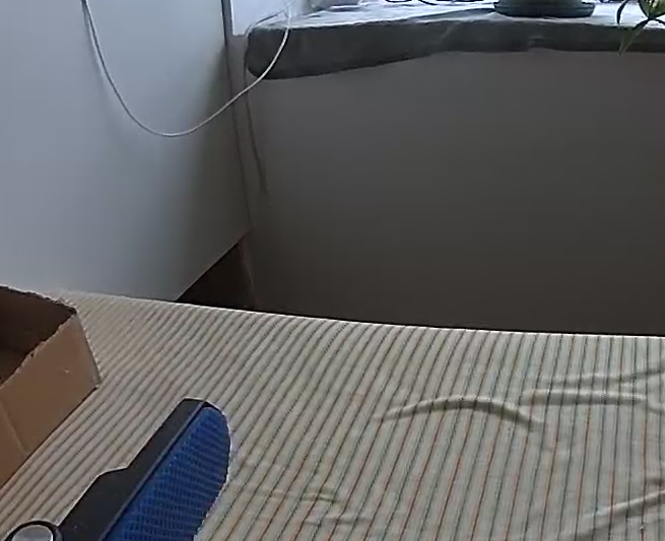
Q1. depth of the point at (x=117, y=434)
Use centimeters. Number only.
A1. 41.5

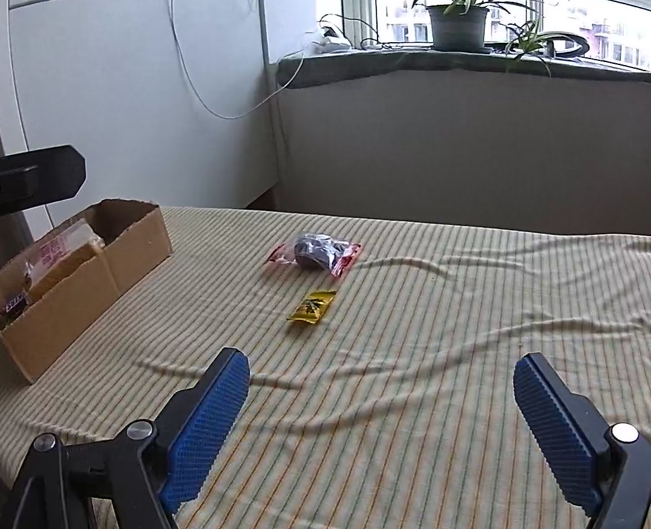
Q2. depth of the striped cloth at pixel (x=437, y=416)
Use centimeters. Number only.
A2. 21.2

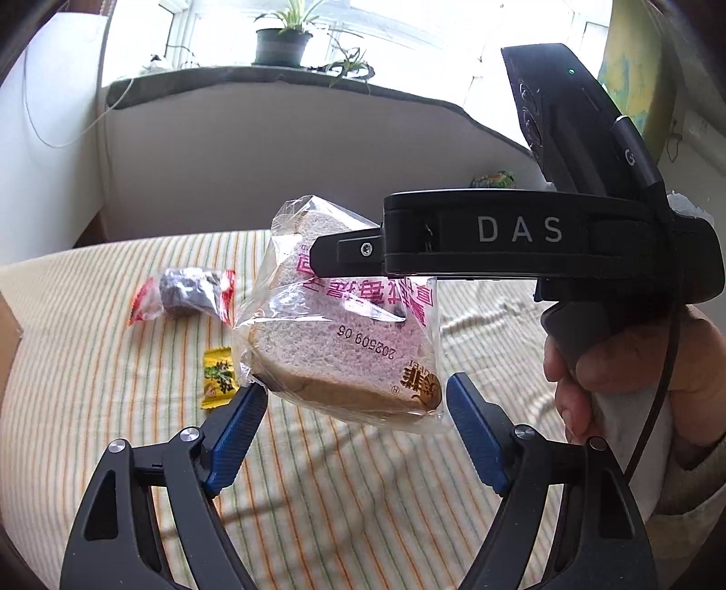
Q3. depth of the bread bag at pixel (x=345, y=327)
Use centimeters. Number only.
A3. 10.8

